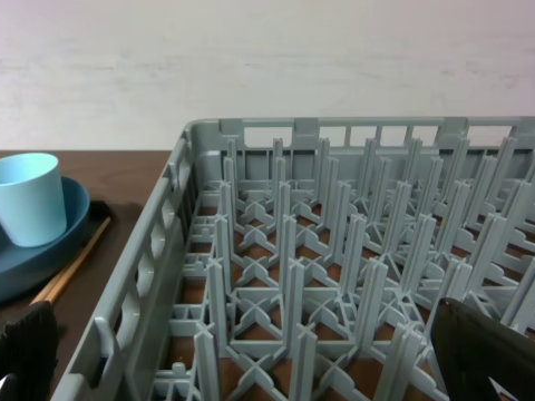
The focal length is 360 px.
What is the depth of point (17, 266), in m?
0.296
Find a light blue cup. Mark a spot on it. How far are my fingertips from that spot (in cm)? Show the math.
Where the fingertips would meet: at (247, 331), depth ~ 9.5 cm
Light blue cup: at (22, 205), depth ~ 34.5 cm
Forward = object depth - fingertip depth = 34.5 - 9.5 = 25.0 cm
Right of the fingertips ~ -21.7 cm
Down from the fingertips ~ -2.9 cm
Total distance = sqrt(forward**2 + right**2 + down**2) = sqrt(25.0**2 + (-21.7)**2 + (-2.9)**2) = 33.2 cm
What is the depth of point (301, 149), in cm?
46.0
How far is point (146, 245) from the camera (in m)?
0.252
